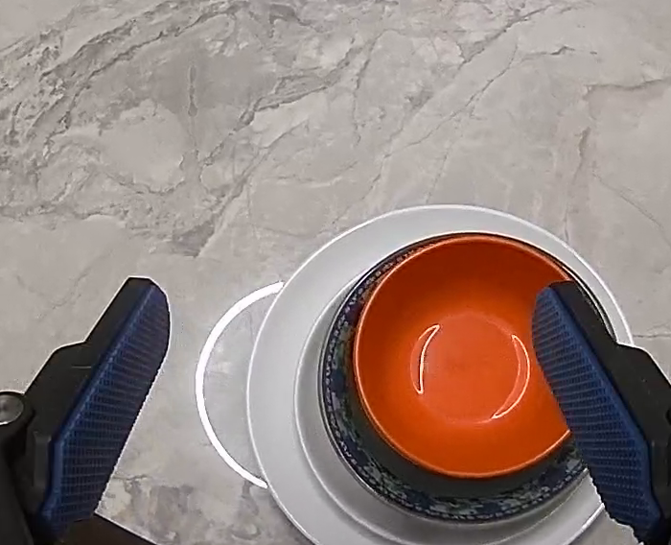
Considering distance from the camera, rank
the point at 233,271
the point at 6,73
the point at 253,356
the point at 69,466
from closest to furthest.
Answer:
the point at 69,466, the point at 253,356, the point at 233,271, the point at 6,73

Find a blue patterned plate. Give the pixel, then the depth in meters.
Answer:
(445,497), 0.271 meters

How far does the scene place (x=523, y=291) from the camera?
0.288 m

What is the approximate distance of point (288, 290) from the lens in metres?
0.346

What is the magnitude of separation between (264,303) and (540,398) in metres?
0.173

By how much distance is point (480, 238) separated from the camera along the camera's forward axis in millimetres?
276

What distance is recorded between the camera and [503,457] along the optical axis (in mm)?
253

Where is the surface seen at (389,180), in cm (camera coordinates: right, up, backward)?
(3.6, 6.1, -39.2)

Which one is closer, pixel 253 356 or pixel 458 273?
pixel 458 273

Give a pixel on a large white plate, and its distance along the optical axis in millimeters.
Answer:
(291, 383), 334 millimeters

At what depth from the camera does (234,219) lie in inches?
15.18

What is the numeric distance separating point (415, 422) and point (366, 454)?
2.8 centimetres

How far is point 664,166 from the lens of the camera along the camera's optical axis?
1.276ft

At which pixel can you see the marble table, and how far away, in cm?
(174, 56), 43.7 cm

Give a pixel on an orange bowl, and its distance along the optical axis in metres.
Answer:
(452, 354), 0.296 metres

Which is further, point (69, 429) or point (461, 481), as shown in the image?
point (461, 481)

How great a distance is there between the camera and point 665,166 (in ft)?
1.276

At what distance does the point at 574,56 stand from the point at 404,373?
301 mm

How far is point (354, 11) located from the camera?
448mm

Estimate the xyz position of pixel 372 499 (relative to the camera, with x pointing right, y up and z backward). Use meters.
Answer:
(0.018, -0.120, -0.298)

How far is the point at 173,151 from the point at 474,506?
301mm
